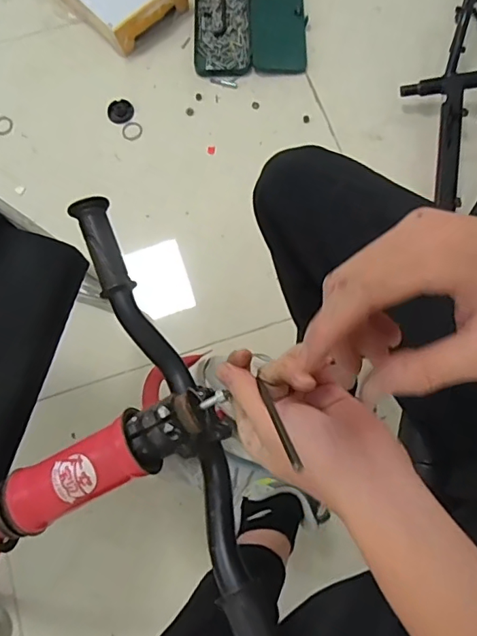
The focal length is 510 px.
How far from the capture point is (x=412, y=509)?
11.49 inches

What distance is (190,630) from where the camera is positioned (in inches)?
20.46

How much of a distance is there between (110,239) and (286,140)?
69.2 cm

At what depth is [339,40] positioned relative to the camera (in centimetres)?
106.3

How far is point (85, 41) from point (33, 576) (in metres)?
1.04

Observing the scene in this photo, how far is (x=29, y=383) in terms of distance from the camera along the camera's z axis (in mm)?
478

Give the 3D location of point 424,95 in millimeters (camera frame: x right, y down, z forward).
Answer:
(369, -443, 983)

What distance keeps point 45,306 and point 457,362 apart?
39.5 cm

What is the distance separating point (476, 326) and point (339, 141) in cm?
88.2

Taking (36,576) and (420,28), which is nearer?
(36,576)

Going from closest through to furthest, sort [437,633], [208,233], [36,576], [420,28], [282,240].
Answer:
1. [437,633]
2. [282,240]
3. [36,576]
4. [208,233]
5. [420,28]

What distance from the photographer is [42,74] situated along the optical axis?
1054mm

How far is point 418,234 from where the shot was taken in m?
0.23

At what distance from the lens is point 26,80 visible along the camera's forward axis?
105.3cm

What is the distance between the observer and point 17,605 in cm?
84.0

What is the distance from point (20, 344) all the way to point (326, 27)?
96.6cm

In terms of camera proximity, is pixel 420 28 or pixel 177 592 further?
pixel 420 28

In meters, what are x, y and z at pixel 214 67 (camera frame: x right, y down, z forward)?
(-0.052, -0.531, 1.032)

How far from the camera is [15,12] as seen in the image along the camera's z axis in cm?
107.1

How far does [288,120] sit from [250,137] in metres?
0.09

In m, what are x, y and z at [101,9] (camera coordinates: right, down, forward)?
(-0.284, -0.638, 0.991)

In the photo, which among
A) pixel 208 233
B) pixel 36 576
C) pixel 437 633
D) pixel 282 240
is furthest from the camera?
pixel 208 233

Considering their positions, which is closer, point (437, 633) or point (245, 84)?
point (437, 633)
